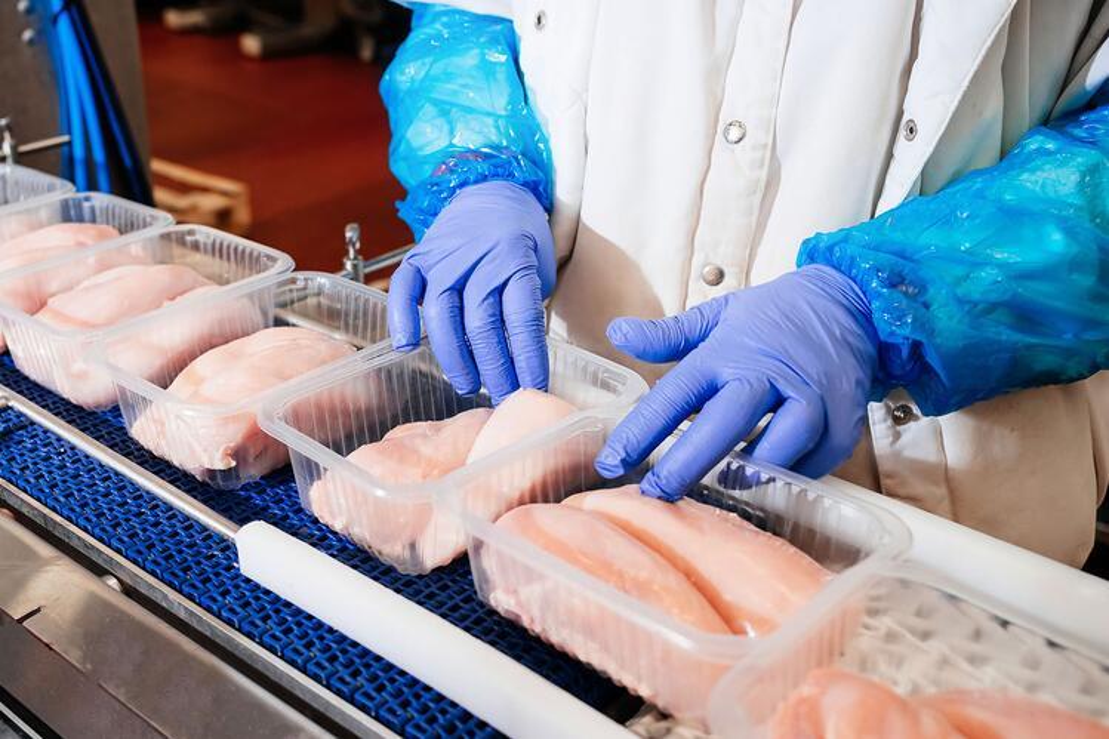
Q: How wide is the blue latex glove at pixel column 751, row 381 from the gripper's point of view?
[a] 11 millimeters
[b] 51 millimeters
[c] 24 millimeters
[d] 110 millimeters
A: d
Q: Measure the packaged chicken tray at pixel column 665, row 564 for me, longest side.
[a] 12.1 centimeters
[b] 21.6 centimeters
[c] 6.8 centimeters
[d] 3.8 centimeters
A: b
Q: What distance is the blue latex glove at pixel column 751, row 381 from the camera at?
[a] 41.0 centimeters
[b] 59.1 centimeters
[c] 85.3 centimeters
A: c
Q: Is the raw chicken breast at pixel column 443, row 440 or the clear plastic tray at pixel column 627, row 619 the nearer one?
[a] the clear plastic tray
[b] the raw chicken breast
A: a
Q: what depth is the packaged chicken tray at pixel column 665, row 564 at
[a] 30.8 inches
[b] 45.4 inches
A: a
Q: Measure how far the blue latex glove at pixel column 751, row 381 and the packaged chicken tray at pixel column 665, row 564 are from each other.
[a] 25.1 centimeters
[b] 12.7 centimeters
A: b
